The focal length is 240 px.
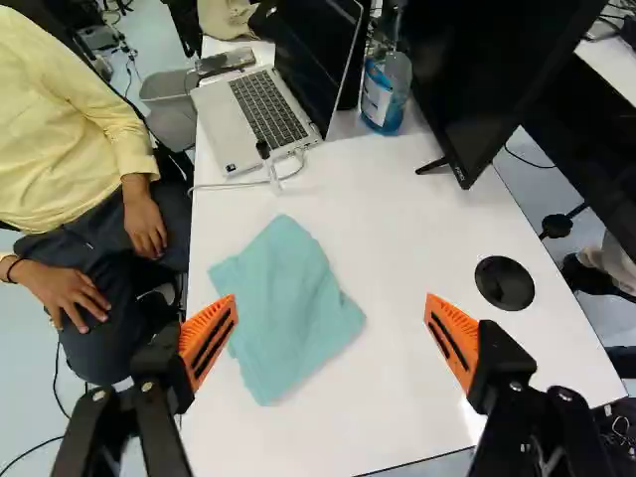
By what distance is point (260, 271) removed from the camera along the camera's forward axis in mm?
383

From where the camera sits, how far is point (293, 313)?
1.161 ft

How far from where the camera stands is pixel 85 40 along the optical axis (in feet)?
7.12

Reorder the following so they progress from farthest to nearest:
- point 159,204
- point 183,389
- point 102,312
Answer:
point 159,204
point 102,312
point 183,389

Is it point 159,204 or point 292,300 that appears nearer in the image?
point 292,300

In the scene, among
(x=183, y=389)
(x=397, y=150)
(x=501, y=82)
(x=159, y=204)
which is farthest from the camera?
(x=159, y=204)

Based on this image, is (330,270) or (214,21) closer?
(330,270)

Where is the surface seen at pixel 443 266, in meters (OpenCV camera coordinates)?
(0.192, 0.033, 0.391)

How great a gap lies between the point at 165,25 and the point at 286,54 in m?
3.06

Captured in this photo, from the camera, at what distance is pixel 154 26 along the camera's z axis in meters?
2.41

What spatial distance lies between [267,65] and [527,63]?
1.957 ft

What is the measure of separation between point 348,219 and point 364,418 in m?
0.30

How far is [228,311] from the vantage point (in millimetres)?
170

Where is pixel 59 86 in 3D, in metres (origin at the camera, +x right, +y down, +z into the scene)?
(-0.616, -0.369, 0.517)

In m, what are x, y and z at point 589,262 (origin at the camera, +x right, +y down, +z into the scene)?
(1.167, 0.070, 1.026)

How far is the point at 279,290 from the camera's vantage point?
1.213 feet

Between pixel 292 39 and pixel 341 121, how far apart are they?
20.9cm

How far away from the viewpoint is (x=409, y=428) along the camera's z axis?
0.999 ft

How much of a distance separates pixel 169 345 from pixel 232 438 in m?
0.28

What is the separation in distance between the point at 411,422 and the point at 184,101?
1639 mm

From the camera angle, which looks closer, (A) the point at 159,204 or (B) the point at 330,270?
(B) the point at 330,270

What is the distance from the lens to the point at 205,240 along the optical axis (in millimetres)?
423

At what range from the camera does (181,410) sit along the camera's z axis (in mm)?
118
